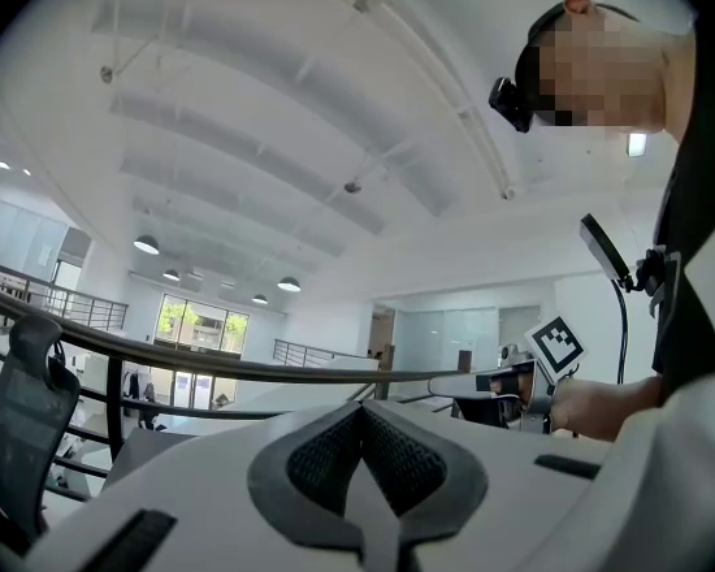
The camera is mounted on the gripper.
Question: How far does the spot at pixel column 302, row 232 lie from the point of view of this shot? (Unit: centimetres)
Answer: About 487.6 centimetres.

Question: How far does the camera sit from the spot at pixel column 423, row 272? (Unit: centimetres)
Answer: About 340.8 centimetres.

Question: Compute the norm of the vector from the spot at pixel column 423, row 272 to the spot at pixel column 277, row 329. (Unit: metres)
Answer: About 6.201 metres.

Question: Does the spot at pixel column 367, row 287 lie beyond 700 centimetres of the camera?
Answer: No.

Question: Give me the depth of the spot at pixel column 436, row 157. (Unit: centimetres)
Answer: About 243.6 centimetres.

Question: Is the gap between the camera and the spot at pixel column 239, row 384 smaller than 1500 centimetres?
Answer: Yes.

